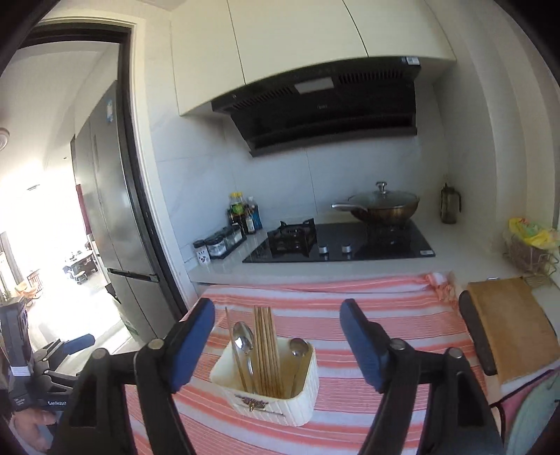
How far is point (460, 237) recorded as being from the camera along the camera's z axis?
2.181ft

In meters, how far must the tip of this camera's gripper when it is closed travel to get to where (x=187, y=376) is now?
0.073

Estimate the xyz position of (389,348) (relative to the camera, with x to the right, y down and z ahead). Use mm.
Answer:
(44, 41, 68)

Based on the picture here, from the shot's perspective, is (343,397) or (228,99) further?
(228,99)

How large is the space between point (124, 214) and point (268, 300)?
0.831 meters

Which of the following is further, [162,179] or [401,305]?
[162,179]

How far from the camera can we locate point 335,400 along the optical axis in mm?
323

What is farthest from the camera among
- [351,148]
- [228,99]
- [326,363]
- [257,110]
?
[351,148]

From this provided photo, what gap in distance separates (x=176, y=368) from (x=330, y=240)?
2.980 ft

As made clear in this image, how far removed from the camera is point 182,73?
75.9cm

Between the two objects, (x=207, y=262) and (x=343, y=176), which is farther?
(x=343, y=176)

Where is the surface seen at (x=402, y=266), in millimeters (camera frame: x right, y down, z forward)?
(408, 80, 607)

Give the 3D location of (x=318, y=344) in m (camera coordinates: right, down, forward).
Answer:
(0.103, 0.251, 0.480)

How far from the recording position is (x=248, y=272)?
809 mm

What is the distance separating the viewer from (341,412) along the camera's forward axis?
0.293 m

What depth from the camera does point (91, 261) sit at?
4079 millimetres

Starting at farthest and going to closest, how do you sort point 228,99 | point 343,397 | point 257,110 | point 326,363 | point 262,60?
point 257,110 → point 228,99 → point 262,60 → point 326,363 → point 343,397

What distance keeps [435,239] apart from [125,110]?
1.409 m

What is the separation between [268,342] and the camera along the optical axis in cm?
36.9

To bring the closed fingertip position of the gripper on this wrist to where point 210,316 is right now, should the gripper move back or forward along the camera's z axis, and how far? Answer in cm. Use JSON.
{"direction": "back", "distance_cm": 2.9}

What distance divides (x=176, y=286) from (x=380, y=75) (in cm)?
125.1

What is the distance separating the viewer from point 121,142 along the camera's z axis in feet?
2.269

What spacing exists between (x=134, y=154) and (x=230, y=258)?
0.643m

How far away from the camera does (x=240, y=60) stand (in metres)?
0.659

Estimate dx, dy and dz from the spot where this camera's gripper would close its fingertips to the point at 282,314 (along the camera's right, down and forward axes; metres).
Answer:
(0.019, 0.180, 0.487)

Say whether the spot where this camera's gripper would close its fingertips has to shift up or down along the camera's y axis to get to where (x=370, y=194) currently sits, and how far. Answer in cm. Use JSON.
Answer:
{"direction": "up", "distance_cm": 23.3}

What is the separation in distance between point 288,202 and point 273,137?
1.311ft
